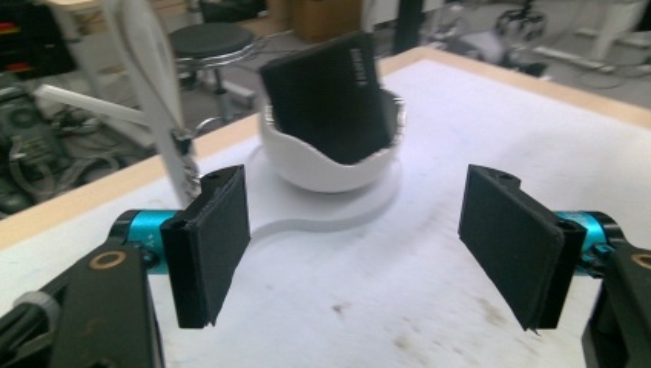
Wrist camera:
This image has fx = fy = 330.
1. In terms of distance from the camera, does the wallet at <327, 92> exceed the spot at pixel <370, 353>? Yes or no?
Yes.
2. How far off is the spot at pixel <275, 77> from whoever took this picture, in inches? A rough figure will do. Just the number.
11
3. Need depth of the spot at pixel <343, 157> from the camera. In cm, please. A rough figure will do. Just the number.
32
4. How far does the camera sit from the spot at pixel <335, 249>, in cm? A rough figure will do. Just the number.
29
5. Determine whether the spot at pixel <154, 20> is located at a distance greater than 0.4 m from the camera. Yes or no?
No.
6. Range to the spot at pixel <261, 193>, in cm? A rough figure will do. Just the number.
33
